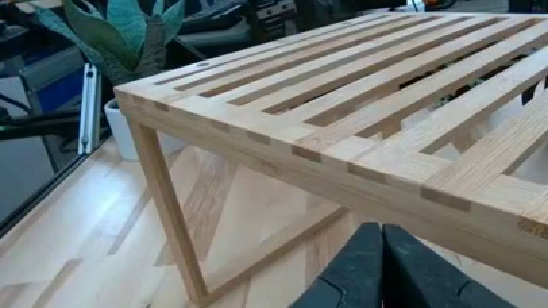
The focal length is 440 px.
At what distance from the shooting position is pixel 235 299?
0.360m

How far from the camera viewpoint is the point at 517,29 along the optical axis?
285 mm

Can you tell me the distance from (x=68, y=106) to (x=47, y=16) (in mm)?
391

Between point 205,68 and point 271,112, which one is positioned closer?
point 271,112

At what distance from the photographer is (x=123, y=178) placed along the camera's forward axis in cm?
63.8

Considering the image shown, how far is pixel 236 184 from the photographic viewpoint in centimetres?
55.5

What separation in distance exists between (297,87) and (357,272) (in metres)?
0.161

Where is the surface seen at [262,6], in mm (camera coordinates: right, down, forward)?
(-13, -194, 589)

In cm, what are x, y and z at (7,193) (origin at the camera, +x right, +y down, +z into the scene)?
(-38.1, 5.8, 69.1)

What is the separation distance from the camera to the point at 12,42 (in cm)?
101.7

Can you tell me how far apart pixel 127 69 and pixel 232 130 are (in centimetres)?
52.3

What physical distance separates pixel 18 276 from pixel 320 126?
401mm

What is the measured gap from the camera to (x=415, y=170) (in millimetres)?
127

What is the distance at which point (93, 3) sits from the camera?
2.609ft

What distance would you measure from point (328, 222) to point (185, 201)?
0.187m

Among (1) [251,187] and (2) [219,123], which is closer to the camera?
(2) [219,123]

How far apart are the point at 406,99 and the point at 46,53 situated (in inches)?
44.51

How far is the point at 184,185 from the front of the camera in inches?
22.80

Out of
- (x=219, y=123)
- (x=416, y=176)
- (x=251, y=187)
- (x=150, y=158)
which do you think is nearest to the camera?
(x=416, y=176)

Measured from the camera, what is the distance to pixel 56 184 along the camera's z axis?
66.1cm

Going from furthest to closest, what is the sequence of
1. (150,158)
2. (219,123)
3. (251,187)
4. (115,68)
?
(115,68) → (251,187) → (150,158) → (219,123)

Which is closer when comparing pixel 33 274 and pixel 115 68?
pixel 33 274

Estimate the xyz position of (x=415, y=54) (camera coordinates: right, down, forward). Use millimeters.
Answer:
(88, -62, 264)
